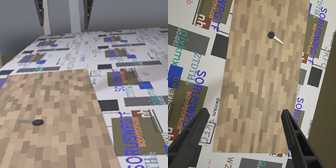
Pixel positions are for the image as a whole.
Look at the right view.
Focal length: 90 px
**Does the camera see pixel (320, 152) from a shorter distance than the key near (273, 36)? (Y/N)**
N.

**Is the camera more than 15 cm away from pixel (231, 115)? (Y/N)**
Y.

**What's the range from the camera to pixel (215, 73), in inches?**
9.9 in.

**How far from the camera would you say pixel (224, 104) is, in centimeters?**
25.4 cm.

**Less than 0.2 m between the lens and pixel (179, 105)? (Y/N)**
N.

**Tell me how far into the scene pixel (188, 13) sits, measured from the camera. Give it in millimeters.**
238 mm.

